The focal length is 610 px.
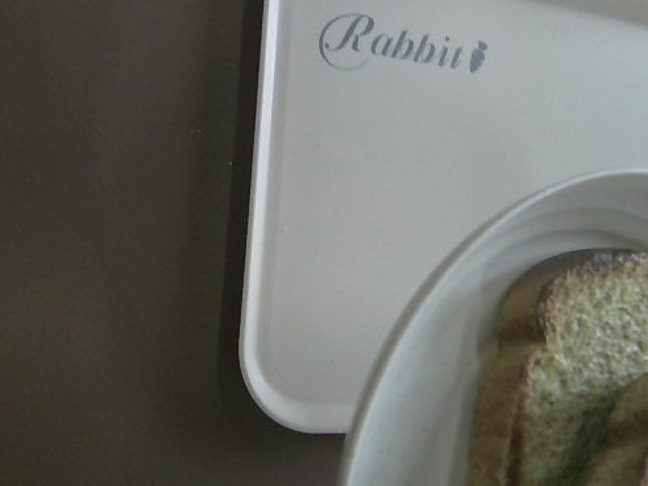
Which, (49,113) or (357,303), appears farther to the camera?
(357,303)

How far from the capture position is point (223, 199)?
0.867ft

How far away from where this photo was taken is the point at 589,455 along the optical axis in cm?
17.0

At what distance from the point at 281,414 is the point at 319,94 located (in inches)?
5.62

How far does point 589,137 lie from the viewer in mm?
326

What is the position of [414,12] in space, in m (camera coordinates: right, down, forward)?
(0.044, -0.112, 0.297)

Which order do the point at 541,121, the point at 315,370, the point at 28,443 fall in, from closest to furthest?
the point at 28,443 < the point at 315,370 < the point at 541,121

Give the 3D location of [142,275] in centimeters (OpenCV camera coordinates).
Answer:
(-7.5, 1.4, 25.2)

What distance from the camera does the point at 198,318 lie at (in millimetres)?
258

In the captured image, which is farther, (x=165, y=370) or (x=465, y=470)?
(x=165, y=370)

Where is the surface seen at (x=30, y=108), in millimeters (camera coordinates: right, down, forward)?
(-119, -54, 241)

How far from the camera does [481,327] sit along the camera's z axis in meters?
0.187

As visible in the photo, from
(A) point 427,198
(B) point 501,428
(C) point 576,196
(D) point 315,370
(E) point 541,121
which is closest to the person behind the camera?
(B) point 501,428

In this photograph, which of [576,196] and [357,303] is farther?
[357,303]

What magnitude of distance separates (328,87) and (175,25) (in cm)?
7.3

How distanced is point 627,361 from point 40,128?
22.5 centimetres

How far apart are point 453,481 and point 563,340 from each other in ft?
0.164

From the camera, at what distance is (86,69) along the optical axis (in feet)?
0.817

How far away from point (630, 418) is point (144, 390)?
0.578 ft

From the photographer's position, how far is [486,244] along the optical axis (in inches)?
7.25

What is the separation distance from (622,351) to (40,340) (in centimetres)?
20.6

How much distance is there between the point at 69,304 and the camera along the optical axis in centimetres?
24.2

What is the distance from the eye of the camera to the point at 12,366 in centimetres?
23.5
